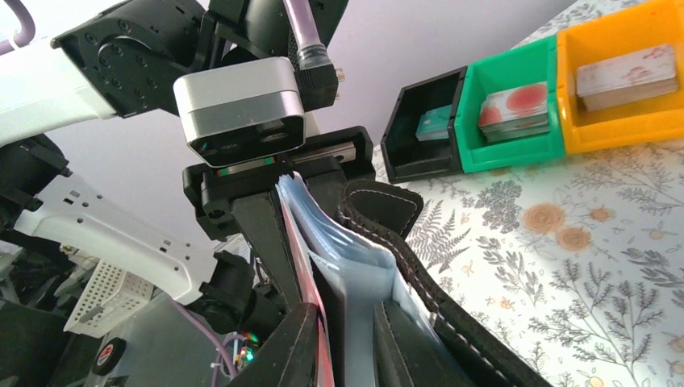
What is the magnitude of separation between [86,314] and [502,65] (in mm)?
1031

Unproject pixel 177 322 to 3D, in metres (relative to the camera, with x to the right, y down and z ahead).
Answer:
(-0.344, 0.261, 0.710)

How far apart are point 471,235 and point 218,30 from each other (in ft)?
1.188

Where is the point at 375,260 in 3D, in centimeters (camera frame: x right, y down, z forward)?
(0.8, 1.6, 8.9)

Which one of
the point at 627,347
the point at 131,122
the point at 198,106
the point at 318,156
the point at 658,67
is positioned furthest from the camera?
the point at 131,122

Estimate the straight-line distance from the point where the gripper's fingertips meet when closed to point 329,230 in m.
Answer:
0.025

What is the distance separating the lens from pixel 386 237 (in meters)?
0.094

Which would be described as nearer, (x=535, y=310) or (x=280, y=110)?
(x=280, y=110)

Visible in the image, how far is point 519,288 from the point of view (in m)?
0.359

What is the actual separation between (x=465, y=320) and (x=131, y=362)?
86.2cm

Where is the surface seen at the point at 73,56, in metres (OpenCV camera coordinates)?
(-0.167, -0.087, 0.212)

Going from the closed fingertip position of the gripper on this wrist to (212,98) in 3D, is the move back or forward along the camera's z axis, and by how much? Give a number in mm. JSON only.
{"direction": "forward", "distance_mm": 23}

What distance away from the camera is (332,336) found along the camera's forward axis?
95 mm

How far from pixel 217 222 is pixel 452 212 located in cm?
36.5

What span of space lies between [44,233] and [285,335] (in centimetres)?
40.4

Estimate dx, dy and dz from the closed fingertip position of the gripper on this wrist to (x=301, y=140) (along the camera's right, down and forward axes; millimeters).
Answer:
(-21, -59, 59)

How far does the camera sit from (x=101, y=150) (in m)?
0.638

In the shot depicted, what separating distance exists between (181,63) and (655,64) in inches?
19.17

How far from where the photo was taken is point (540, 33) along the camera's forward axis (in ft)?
2.020

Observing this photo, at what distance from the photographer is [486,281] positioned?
0.384 m

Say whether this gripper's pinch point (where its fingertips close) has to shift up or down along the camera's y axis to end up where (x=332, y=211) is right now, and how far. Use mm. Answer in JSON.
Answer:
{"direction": "up", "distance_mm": 27}

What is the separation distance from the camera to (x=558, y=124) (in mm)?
389

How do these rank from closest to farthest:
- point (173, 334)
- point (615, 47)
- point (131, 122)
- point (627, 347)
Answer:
point (627, 347)
point (615, 47)
point (131, 122)
point (173, 334)

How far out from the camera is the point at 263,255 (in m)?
0.158

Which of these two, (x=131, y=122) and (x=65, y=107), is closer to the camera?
(x=65, y=107)

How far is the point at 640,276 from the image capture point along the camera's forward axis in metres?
0.304
